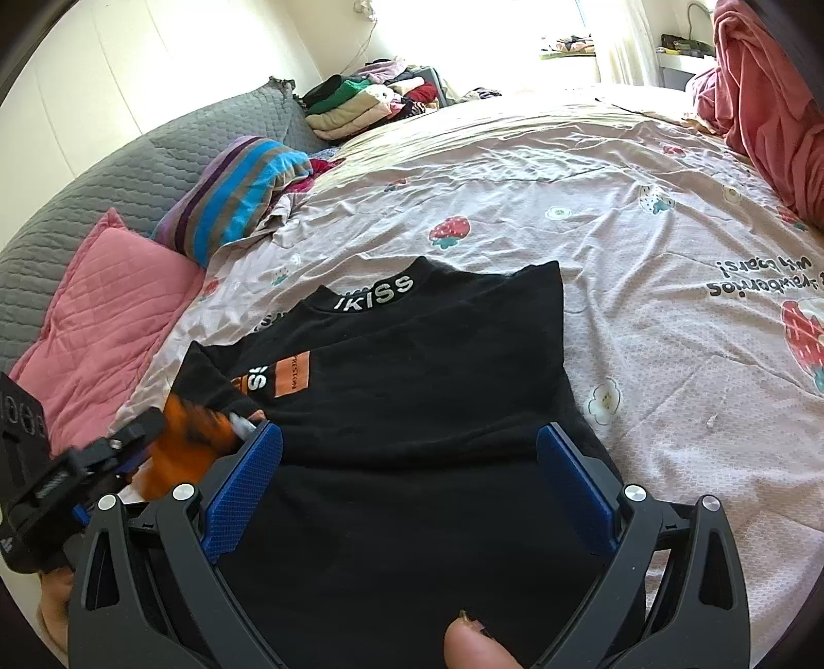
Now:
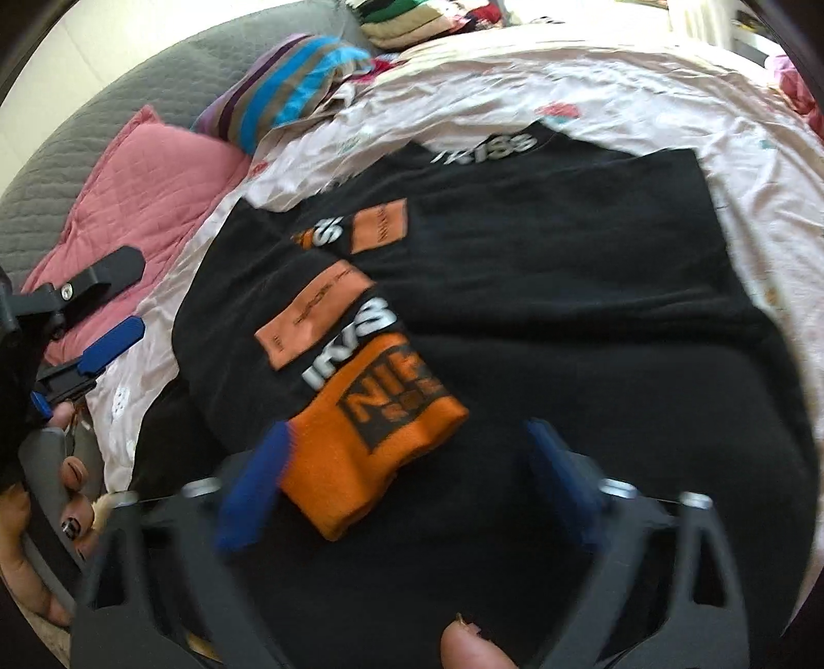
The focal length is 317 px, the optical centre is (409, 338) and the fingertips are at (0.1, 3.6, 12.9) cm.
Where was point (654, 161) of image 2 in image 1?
[509, 289]
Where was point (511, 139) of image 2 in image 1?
[394, 282]
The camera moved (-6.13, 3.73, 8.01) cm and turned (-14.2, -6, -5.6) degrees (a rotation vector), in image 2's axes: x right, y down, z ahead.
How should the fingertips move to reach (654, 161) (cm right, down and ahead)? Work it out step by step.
Match in image 1: (509, 289)
Lens distortion: too large to triangulate
Depth by eye ≈ 15.5 cm
Right of the camera ≈ 18.4 cm
Down from the camera ≈ -13.3 cm
Offset = (right, down, depth) − fingertips = (18.4, -13.3, 15.5) − (0.1, 3.6, 12.9) = (18.3, -16.9, 2.6) cm
Between the fingers? no
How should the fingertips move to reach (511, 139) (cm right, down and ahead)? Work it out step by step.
Match in image 1: (394, 282)
Lens distortion: too large to triangulate
Depth by eye ≈ 23.4 cm
Right of the camera ≈ 9.3 cm
Down from the camera ≈ -18.0 cm
Offset = (right, down, depth) − fingertips = (9.3, -18.0, 23.4) − (0.1, 3.6, 12.9) = (9.2, -21.6, 10.5) cm
Between the fingers? no
